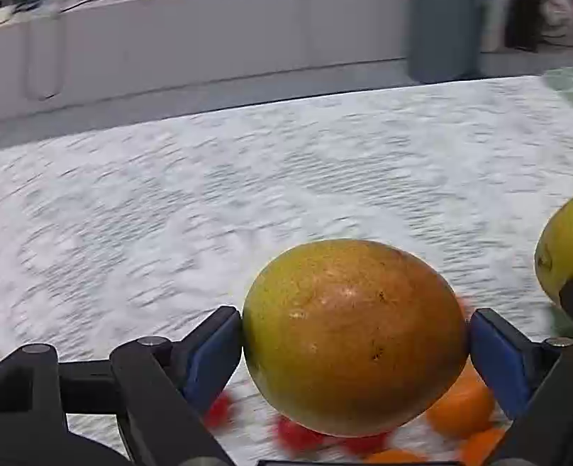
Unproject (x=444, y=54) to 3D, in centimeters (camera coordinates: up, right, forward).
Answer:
(55.2, 48.0, 151.7)

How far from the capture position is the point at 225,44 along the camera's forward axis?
1543mm

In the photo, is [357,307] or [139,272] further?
[139,272]

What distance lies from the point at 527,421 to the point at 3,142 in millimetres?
1648

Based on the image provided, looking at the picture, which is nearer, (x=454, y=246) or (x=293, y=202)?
(x=454, y=246)

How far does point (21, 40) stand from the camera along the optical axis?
136.3 centimetres

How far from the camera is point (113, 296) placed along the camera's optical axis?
0.381 m

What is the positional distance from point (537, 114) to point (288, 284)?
0.557 metres

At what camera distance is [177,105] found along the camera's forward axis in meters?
1.533

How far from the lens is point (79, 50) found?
56.47 inches

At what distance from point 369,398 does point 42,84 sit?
63.79 inches

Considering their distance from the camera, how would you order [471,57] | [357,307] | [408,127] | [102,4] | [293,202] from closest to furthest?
[357,307]
[293,202]
[408,127]
[102,4]
[471,57]

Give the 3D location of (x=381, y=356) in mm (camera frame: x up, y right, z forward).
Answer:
(-30, 22, 122)

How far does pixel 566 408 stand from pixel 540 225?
1.276ft

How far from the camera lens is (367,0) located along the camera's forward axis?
154.9cm

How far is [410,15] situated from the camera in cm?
157.6

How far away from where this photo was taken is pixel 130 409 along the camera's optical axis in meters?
0.081

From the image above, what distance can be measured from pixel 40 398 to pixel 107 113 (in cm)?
156.8

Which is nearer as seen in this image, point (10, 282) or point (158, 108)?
point (10, 282)

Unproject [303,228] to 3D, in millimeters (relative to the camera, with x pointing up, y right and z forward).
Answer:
(3, 14, 434)

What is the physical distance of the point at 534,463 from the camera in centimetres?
6.1

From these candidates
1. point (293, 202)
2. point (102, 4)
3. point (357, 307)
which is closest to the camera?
point (357, 307)

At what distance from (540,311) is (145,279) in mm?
294
